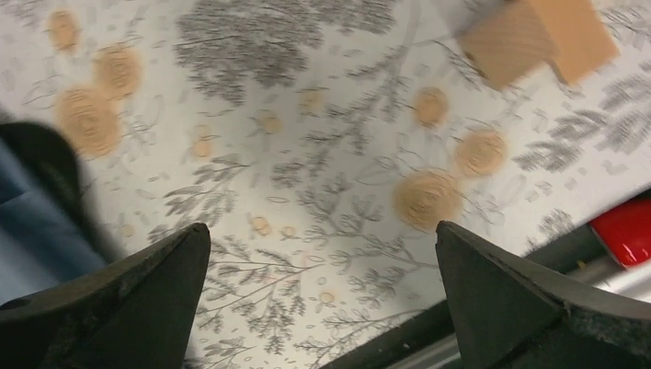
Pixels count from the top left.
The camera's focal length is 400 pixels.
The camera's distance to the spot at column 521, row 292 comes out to 0.09 metres.
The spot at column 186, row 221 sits 0.27 metres from the camera.
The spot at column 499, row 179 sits 0.23 metres from the camera.
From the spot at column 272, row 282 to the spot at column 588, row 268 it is 0.20 metres.
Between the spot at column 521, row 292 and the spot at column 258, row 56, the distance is 0.19 metres.
